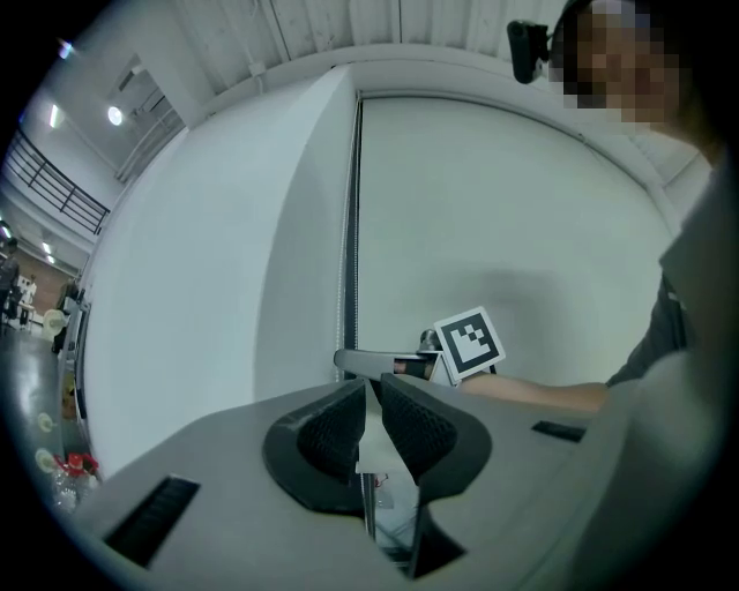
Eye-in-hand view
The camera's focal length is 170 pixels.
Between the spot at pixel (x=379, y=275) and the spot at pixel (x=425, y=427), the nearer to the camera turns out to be the spot at pixel (x=425, y=427).
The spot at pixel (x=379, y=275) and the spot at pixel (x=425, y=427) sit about 28.3 cm from each other.
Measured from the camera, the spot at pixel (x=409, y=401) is 7.5 cm away.
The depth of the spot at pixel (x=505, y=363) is 25.5 cm.
